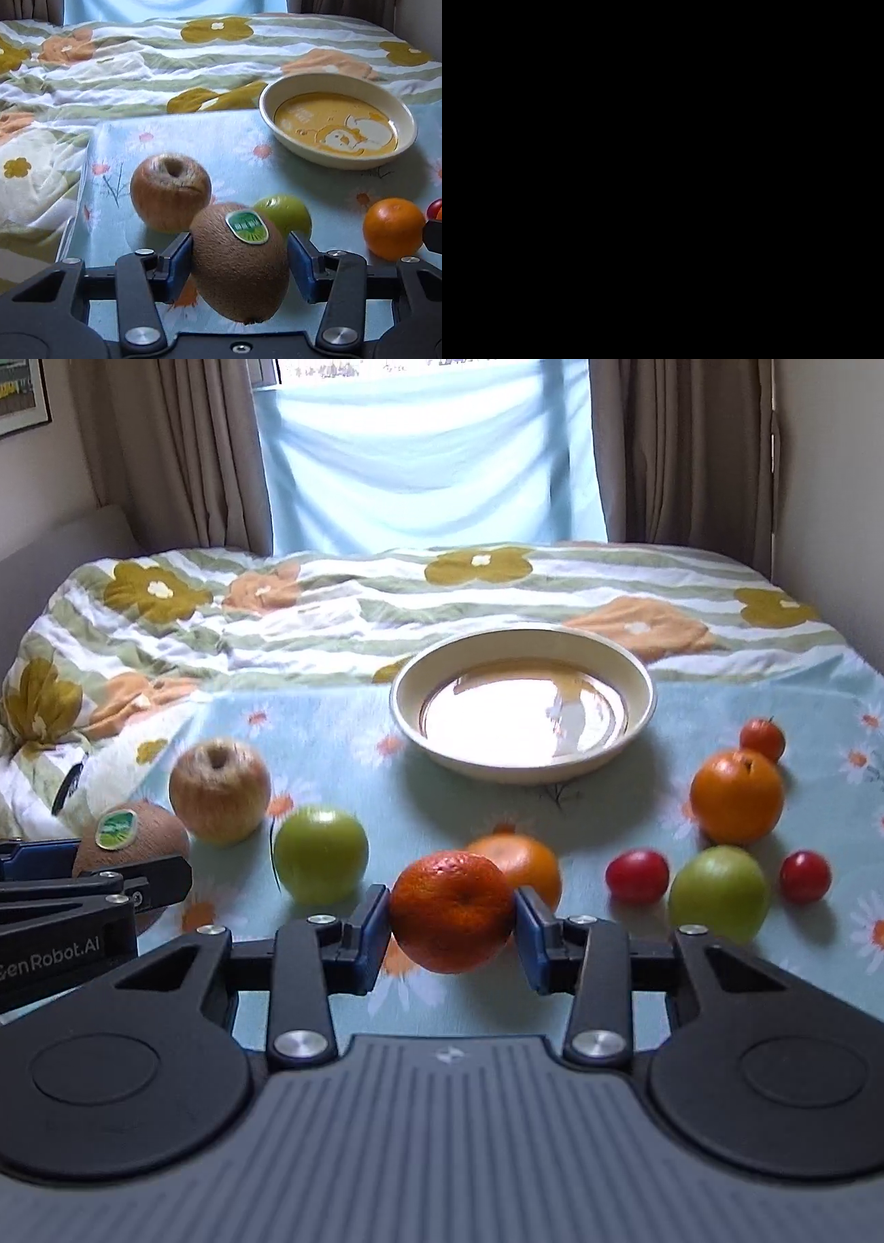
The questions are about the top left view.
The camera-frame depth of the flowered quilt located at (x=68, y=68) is 100.9 centimetres.
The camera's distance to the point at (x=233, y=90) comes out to 83.2 centimetres.
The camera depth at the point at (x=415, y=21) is 121.1 centimetres.
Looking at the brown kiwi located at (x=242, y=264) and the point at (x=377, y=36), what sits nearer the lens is the brown kiwi located at (x=242, y=264).
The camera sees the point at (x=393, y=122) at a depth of 39.9 centimetres.
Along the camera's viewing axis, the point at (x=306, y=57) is 98.5 centimetres out.
